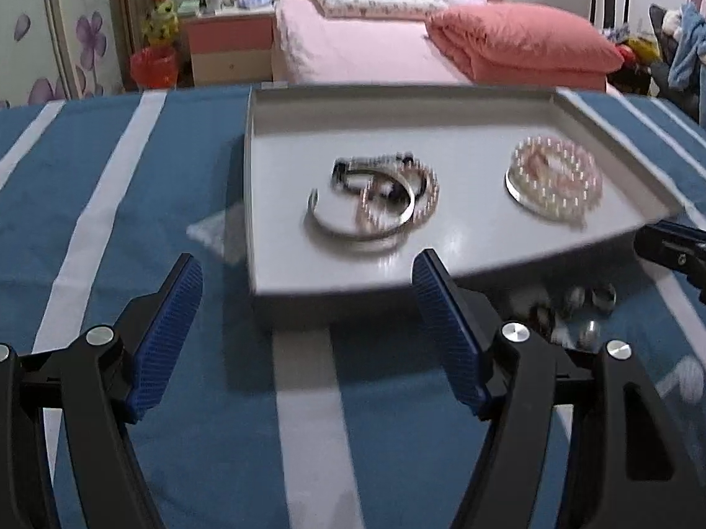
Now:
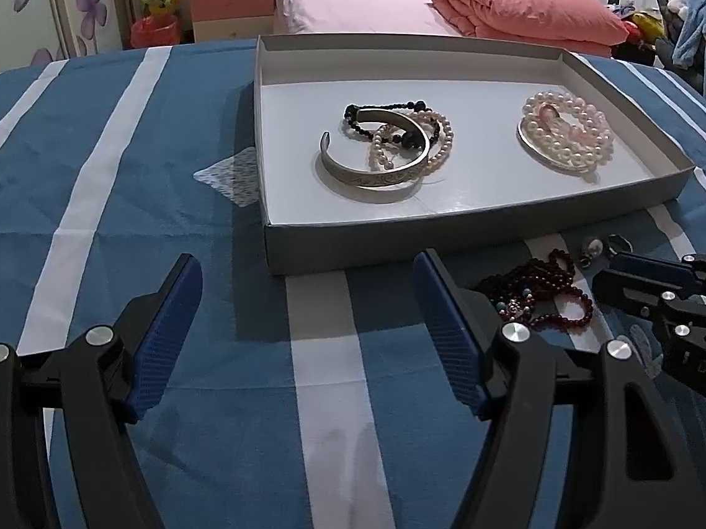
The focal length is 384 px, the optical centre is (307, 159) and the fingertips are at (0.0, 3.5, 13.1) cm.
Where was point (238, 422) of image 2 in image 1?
[227, 467]
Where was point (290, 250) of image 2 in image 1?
[276, 306]
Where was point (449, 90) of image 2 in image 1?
[439, 138]
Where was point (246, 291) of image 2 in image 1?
[235, 347]
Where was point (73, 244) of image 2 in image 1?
[72, 294]
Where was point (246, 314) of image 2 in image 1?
[235, 368]
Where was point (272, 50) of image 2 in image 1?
[263, 102]
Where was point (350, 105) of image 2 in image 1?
[339, 160]
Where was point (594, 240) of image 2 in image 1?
[576, 290]
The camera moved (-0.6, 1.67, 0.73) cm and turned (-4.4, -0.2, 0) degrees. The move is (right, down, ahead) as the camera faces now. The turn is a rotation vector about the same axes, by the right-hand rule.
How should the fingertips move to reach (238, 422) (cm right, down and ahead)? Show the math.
Match in image 1: (227, 467)
Lens distortion: too large to triangulate
Depth by eye: about 11.4 cm
Right of the camera: about -2.5 cm
Down from the camera: about 9.6 cm
Offset = (right, down, depth) - fingertips = (-2.5, 9.6, 11.4) - (0.0, 3.5, 13.1) = (-2.5, 6.1, -1.7) cm
Between the fingers? no
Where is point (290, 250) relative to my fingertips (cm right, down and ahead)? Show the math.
Match in image 1: (276, 306)
Lens distortion: too large to triangulate
Depth by eye: about 15.5 cm
Right of the camera = (x - centre x) * depth / focal length = (290 - 307) * 15.5 / 384 = -0.7 cm
Down from the camera = (y - centre y) * depth / focal length = (250 - 159) * 15.5 / 384 = 3.7 cm
Offset = (right, down, depth) - fingertips = (-0.7, 3.7, 15.5) - (0.0, 3.5, 13.1) = (-0.7, 0.2, 2.4) cm
Between the fingers? no
